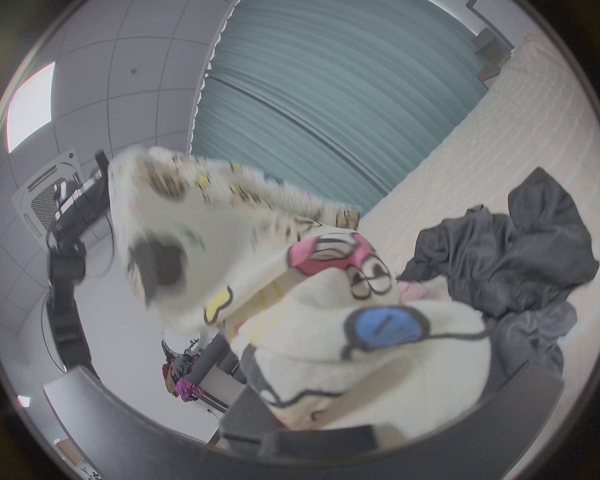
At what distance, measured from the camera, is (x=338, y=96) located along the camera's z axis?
105.1cm

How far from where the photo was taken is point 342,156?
133.2cm

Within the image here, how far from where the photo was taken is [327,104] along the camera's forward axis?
44.30 inches

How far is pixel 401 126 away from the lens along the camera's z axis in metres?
0.990

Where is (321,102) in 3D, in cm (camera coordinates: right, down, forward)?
(18.7, -118.3, 113.3)

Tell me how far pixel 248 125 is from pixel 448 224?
1942 millimetres

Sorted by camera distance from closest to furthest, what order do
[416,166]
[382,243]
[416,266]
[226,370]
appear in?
[416,266], [382,243], [416,166], [226,370]

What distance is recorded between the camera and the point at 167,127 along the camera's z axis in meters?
1.443

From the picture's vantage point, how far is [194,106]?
153.7cm

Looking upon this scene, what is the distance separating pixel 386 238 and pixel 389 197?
0.469m

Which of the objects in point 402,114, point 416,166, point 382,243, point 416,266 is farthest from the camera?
point 416,166

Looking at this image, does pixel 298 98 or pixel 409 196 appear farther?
pixel 298 98

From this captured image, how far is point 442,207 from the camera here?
1.430ft

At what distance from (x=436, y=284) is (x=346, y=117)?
1.410 m

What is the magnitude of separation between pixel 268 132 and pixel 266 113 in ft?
0.640

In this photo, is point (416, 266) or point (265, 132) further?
point (265, 132)

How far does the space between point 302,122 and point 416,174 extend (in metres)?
1.076

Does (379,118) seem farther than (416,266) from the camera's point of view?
Yes

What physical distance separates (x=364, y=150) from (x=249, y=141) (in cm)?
123.8

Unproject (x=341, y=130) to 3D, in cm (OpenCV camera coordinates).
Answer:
(36.2, -94.8, 121.1)

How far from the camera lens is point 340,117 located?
1.153m

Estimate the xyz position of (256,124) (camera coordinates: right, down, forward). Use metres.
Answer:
(-0.457, -1.224, 1.462)

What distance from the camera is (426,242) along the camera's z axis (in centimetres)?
35.0
